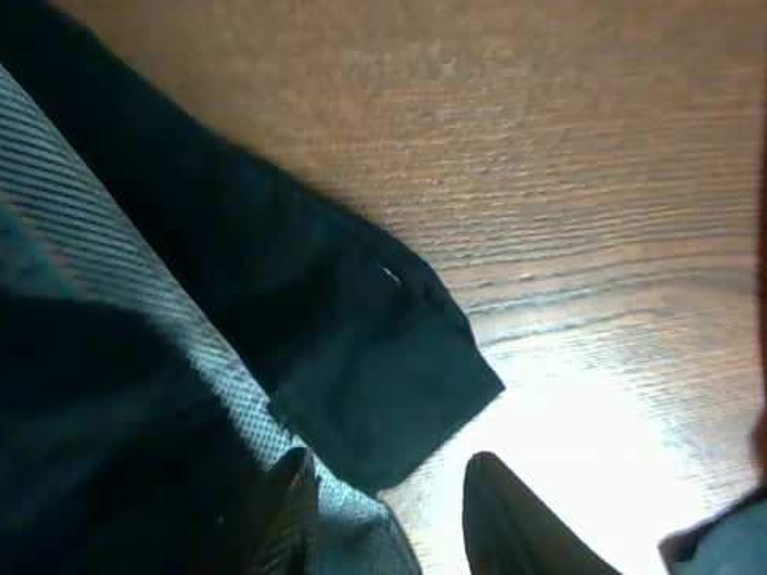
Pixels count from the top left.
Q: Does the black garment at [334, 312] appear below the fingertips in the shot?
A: no
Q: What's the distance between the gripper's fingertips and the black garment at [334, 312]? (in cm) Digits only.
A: 8.3
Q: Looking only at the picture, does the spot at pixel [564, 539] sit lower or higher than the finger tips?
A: lower
